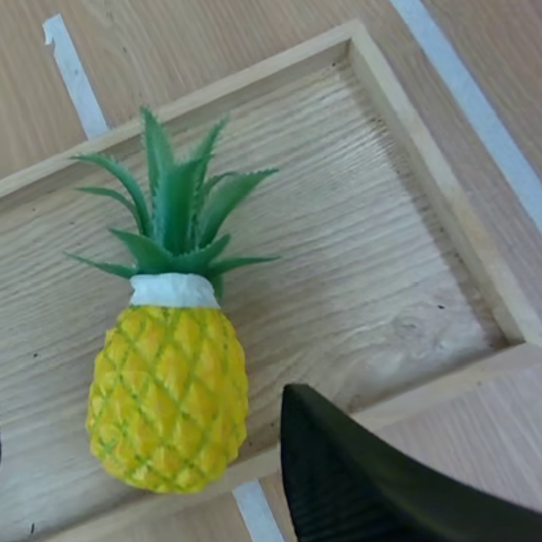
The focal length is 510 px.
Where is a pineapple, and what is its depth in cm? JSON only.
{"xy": [168, 406], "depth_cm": 16.0}
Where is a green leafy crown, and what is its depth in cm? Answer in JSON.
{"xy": [173, 241], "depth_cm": 17.6}
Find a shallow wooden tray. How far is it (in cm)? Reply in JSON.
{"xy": [391, 307], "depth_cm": 21.1}
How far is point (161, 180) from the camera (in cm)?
17.3
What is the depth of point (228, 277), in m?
0.22
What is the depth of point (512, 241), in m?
0.22
